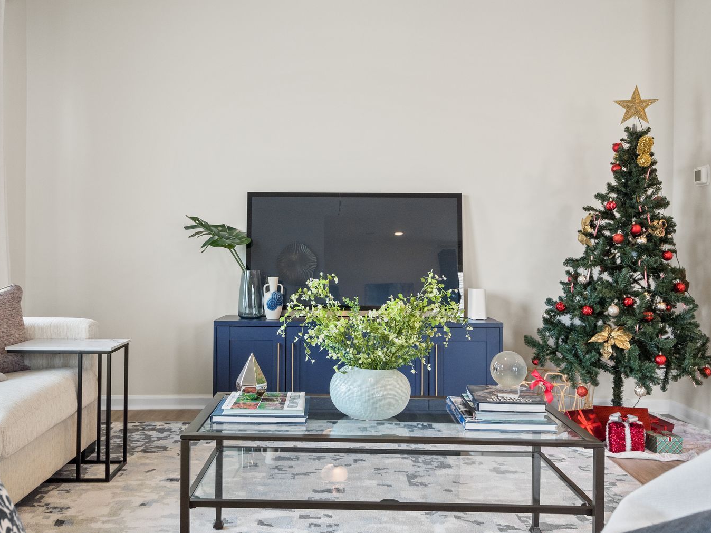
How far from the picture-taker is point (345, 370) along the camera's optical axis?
216 centimetres

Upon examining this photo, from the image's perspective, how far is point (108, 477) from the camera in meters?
2.78

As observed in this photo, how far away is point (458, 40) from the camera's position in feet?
14.7

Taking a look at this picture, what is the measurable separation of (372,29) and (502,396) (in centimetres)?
319

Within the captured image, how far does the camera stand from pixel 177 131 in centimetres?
440

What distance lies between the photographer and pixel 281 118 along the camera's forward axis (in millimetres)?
4428

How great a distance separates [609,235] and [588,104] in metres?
1.12

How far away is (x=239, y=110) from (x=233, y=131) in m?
0.15

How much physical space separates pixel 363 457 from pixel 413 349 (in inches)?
15.8

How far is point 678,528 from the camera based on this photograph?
0.52 m

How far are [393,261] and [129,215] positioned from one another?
1.90 m

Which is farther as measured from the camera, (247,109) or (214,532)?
(247,109)

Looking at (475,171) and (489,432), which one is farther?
(475,171)

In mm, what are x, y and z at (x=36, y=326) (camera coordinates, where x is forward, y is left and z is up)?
(3182, 1670, -312)

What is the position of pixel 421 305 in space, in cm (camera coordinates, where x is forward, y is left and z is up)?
(212, -22, -13)

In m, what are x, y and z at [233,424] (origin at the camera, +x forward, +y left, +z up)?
(1.98, 0.39, -0.51)

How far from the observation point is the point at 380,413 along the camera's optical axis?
2.05m

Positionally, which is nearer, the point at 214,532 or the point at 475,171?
the point at 214,532

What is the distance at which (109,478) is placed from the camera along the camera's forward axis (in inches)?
110

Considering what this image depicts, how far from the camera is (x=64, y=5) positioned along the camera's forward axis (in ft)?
14.3

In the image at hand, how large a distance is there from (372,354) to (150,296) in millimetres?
2751
